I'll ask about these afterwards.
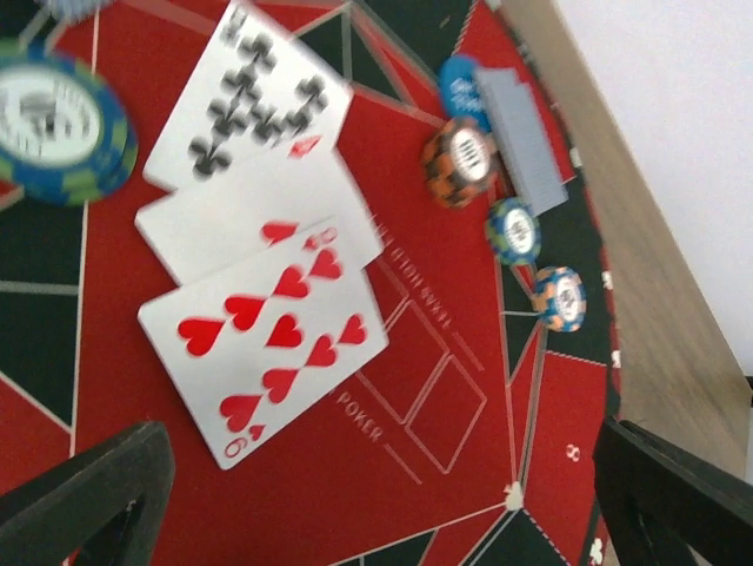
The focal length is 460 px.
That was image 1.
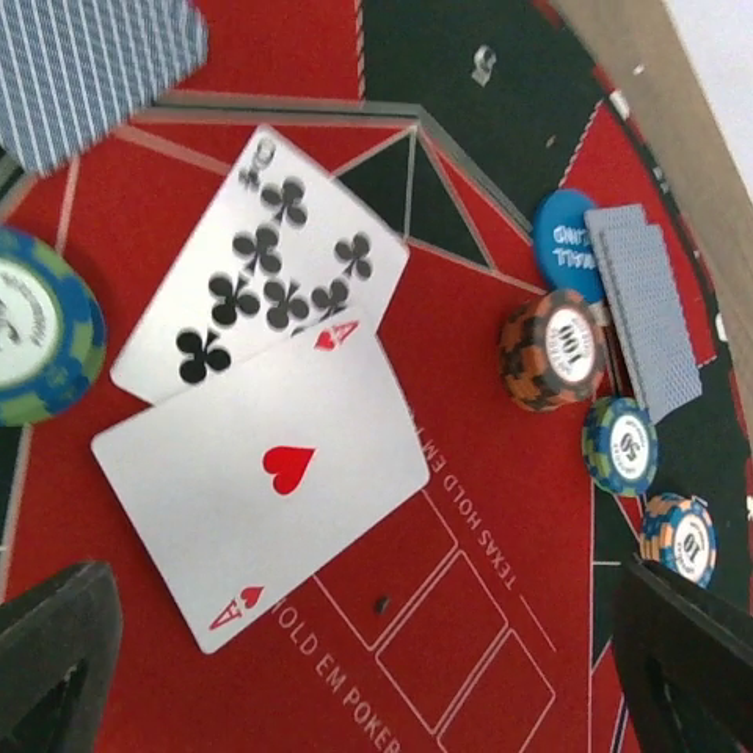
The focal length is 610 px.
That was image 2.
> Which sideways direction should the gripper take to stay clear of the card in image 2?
Right.
